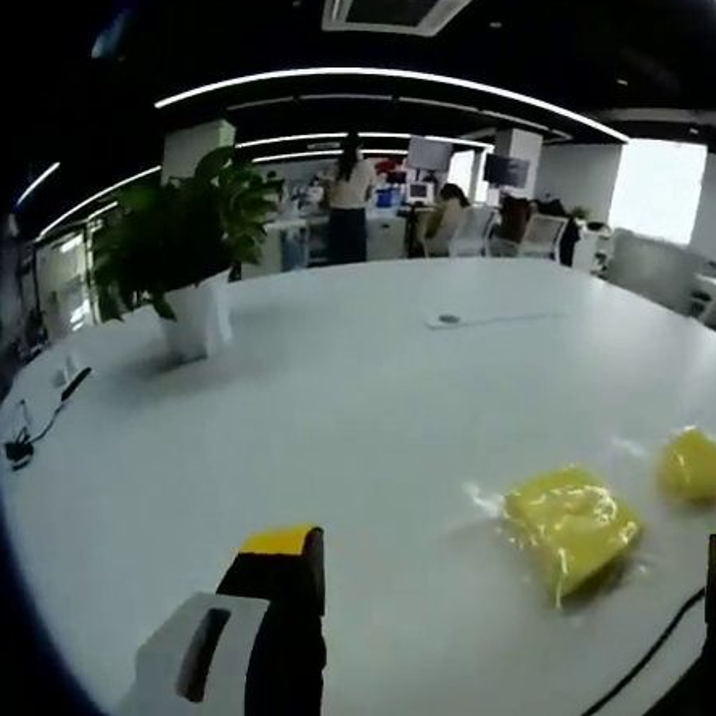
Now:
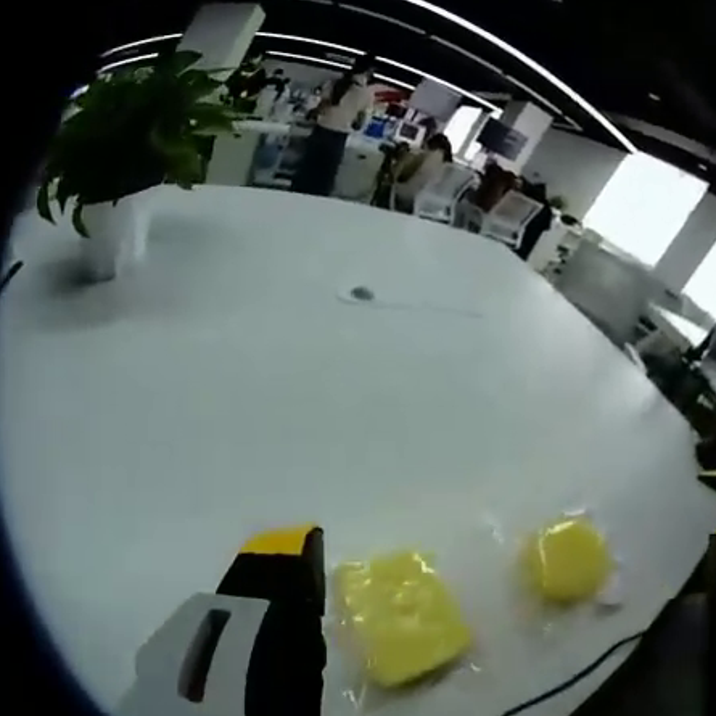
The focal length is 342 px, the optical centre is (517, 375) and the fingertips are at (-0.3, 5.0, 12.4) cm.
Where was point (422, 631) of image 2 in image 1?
[600, 524]
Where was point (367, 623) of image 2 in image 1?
[550, 529]
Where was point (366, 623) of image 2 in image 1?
[548, 529]
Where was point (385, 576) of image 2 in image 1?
[553, 489]
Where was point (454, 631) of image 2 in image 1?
[627, 518]
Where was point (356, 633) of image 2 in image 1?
[542, 541]
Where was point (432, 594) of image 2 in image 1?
[598, 493]
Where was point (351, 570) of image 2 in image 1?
[518, 496]
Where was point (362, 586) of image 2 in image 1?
[538, 502]
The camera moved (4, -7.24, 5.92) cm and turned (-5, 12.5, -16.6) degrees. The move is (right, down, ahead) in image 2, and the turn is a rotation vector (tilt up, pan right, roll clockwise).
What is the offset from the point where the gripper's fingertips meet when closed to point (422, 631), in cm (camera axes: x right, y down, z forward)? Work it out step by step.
Match in image 1: (600, 524)
Lens distortion: too large to triangulate
Depth by eye ≈ 16.1 cm
Right of the camera ≈ -5.9 cm
Down from the camera ≈ 15.8 cm
Offset = (right, down, depth) − fingertips = (-5.9, 15.8, 16.1) − (-0.3, 5.0, 12.4) = (-5.6, 10.8, 3.7) cm
Would the fingertips close on that exact spot? no
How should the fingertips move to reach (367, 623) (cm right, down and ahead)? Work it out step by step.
Match in image 1: (550, 529)
Lens distortion: too large to triangulate
Depth by eye ≈ 14.8 cm
Right of the camera ≈ -8.9 cm
Down from the camera ≈ 14.7 cm
Offset = (right, down, depth) − fingertips = (-8.9, 14.7, 14.8) − (-0.3, 5.0, 12.4) = (-8.6, 9.7, 2.4) cm
Would the fingertips close on that exact spot? no
